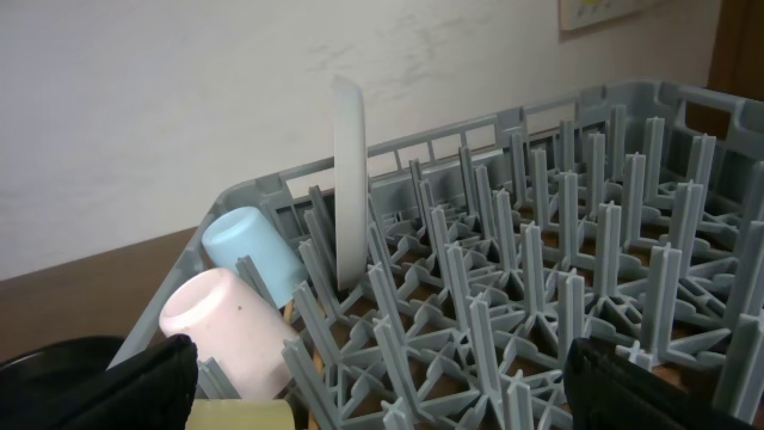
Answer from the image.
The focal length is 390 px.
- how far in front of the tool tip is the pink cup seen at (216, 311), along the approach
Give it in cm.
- 13.2 centimeters forward.
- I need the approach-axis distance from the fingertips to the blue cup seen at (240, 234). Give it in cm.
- The blue cup seen at (240, 234): 22.9 centimeters.
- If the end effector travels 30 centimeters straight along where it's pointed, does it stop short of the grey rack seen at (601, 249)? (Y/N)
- N
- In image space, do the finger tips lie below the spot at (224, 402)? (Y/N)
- N.
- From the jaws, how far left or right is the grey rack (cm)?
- 16.4 centimeters to the right or so.
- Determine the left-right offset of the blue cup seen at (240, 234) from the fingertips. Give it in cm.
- Should be 12.3 centimeters to the left.
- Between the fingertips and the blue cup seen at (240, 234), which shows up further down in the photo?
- The fingertips are further down in the photo.
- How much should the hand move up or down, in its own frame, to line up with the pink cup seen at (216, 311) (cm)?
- The gripper's vertical error to the pink cup seen at (216, 311), expressed in its own frame, is 9.2 centimeters down.
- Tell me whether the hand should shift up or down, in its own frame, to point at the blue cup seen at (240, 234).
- In gripper coordinates, the vertical direction toward the blue cup seen at (240, 234) is down.
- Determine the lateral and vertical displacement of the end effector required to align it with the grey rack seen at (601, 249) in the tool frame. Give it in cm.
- Move the gripper 16.4 centimeters to the right and 7.1 centimeters down.
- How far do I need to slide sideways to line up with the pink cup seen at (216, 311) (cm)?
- My estimate is 10.7 centimeters to the left.
